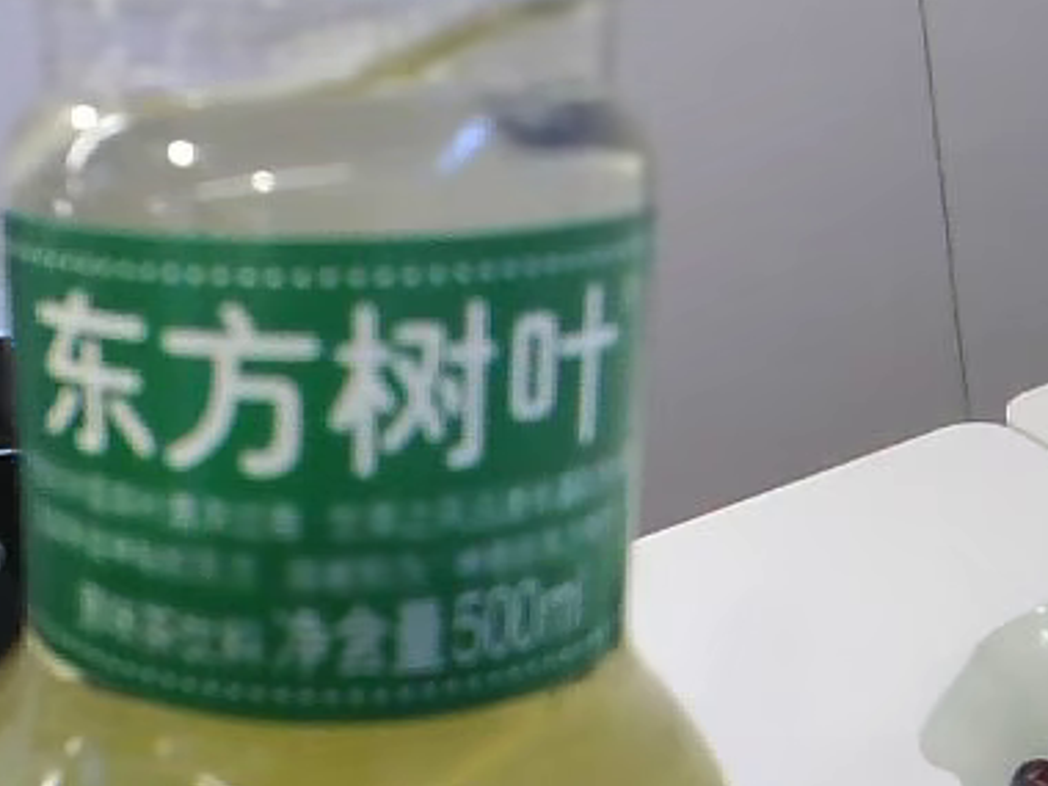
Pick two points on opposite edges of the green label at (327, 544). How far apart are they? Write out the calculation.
Physical span: about 2.6 cm
Edge pixels: (327, 718), (329, 241)
Apparent span = sqrt((329 - 327)^2 + (718 - 241)^2) = 477 px
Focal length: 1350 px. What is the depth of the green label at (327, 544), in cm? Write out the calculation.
Distance = focal length * physical span / apparent span = 1350 * 2.6 / 477 = 7.4 cm
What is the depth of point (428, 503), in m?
0.072
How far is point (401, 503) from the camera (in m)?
0.072
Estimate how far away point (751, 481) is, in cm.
127.8
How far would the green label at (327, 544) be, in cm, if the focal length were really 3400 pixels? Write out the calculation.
Distance = focal length * physical span / apparent span = 3400 * 2.6 / 477 = 18.5 cm
